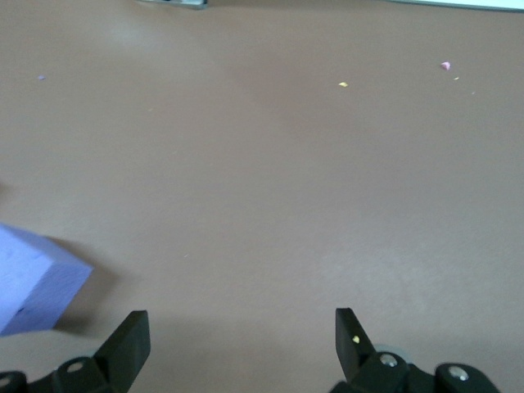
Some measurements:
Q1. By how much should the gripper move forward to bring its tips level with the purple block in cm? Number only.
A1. 6.2

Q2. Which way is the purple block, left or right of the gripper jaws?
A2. left

